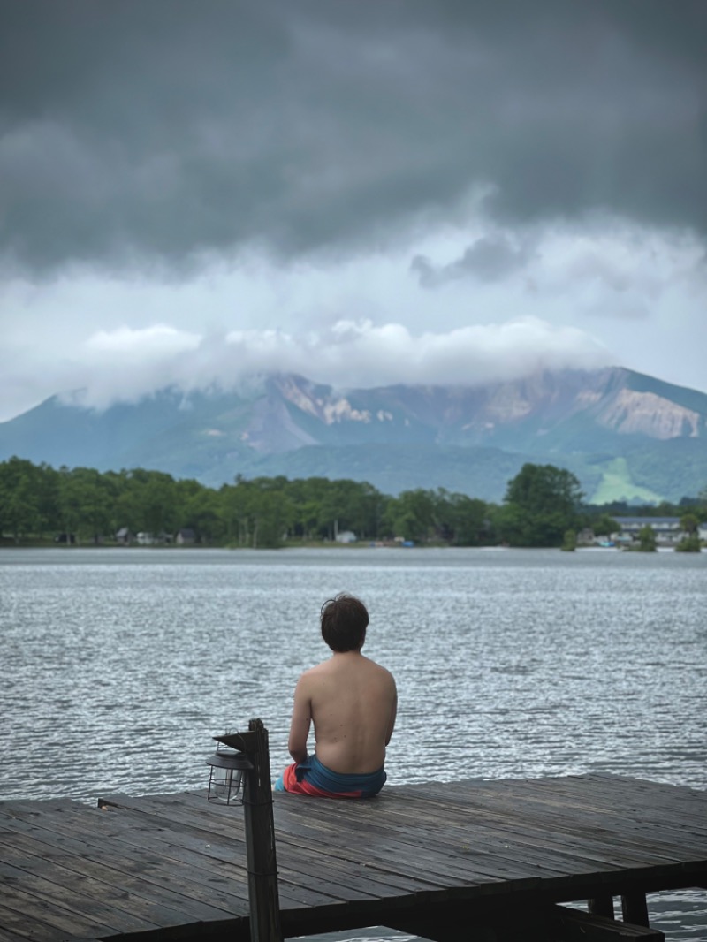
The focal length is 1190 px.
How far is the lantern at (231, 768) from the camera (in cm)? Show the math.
Edge pixels: (221, 740), (221, 804)
True span: about 35.6 cm
Span in the image = 804 - 740 = 64 px
Distance = focal length * true span / span in the image = 1190 * 35.6 / 64 = 661.9 cm
